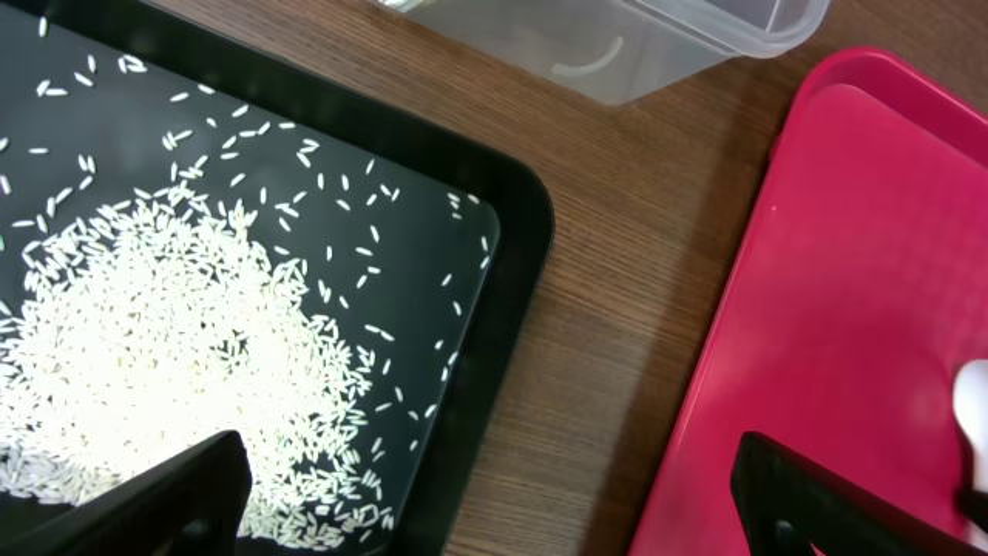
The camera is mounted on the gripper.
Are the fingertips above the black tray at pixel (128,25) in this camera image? no
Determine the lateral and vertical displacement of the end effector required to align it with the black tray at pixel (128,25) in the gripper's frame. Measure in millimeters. left by 124 millimetres, up by 76 millimetres
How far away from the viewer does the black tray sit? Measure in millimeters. 169 millimetres
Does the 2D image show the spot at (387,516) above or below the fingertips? below
